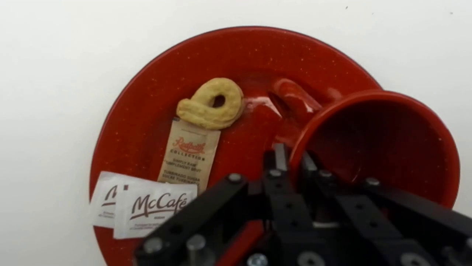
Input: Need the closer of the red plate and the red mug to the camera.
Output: The red mug
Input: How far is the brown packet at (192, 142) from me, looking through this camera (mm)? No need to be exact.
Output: 228 millimetres
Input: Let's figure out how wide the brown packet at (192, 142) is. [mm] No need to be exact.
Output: 41 millimetres
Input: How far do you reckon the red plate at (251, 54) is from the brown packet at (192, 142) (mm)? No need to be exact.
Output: 87 millimetres
